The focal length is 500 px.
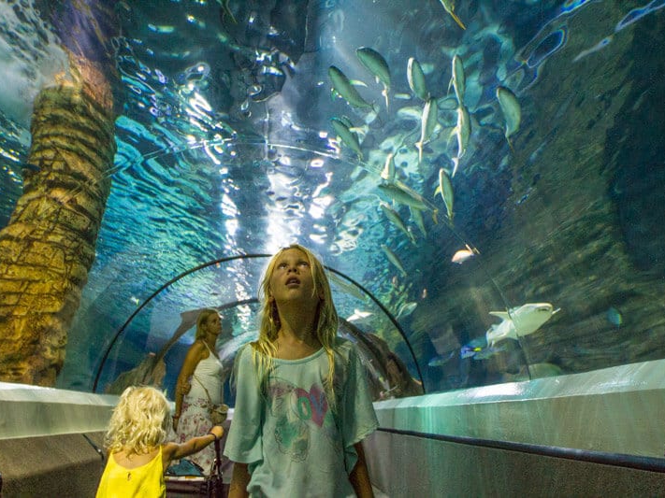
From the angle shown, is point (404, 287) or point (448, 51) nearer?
point (448, 51)

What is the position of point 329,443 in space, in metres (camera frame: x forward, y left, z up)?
(1.85, 0.01, -0.71)

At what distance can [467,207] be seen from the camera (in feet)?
20.0

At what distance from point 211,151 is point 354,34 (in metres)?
2.56

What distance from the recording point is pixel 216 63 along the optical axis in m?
4.77

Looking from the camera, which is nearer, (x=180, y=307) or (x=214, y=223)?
(x=214, y=223)

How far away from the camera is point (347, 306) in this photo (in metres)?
10.4

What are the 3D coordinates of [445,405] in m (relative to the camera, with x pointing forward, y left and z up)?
(4.34, -0.97, -1.34)

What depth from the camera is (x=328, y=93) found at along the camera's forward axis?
5.27 metres

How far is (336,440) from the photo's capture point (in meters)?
1.87

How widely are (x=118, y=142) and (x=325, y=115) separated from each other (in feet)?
8.17

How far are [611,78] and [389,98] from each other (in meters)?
2.04

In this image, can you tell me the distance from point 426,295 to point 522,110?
12.1 ft

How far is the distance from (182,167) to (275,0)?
304 cm

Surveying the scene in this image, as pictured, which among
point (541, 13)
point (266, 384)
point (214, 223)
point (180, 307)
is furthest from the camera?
point (180, 307)

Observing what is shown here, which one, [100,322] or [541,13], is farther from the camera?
[100,322]

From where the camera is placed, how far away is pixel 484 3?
422 centimetres

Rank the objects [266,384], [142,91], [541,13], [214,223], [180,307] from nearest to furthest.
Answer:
[266,384] → [541,13] → [142,91] → [214,223] → [180,307]

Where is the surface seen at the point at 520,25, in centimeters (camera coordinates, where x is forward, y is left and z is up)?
(426, -157, 187)

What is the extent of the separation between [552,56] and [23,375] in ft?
21.3

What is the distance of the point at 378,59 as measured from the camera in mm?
4453

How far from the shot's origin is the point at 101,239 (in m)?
7.30

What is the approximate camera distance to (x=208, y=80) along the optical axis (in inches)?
197
